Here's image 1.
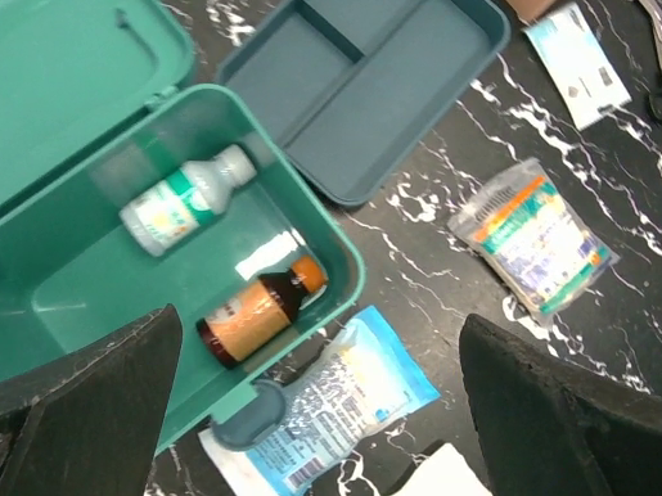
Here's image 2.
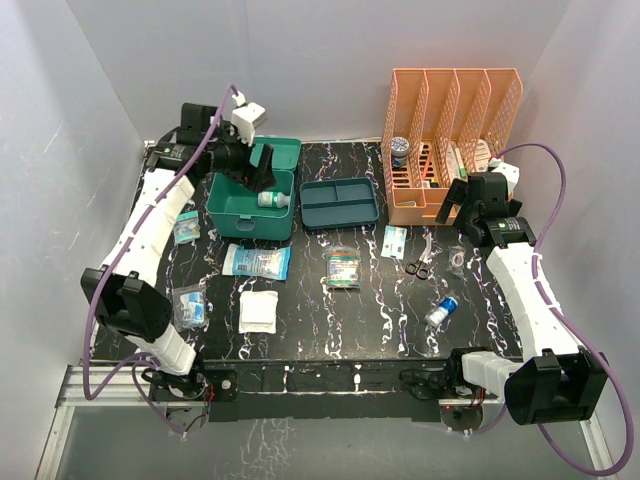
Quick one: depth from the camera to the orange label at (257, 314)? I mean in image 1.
361 millimeters
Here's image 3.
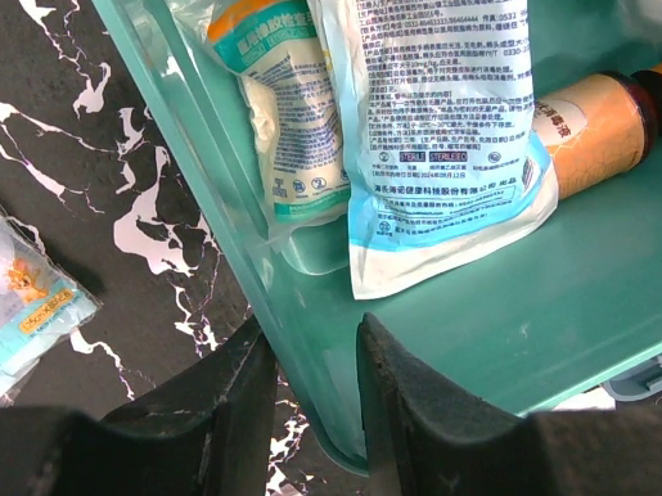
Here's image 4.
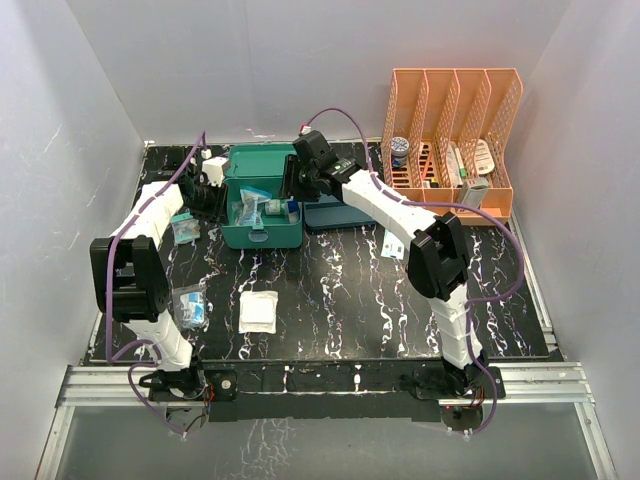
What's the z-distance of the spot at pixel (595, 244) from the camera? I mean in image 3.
188 millimeters
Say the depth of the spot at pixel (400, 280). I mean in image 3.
196 millimeters
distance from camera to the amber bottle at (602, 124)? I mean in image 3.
198 millimeters
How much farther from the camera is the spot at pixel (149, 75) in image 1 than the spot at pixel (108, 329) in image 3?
91 millimeters
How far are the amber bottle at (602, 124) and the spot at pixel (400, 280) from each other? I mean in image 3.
100 millimeters
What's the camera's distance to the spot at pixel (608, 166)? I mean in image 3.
204 millimeters
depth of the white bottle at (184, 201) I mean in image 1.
362 millimeters
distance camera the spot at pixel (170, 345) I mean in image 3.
239 millimeters
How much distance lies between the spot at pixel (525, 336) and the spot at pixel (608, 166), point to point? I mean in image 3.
90 millimeters
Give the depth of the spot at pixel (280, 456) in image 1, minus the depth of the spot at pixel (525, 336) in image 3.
215 millimeters
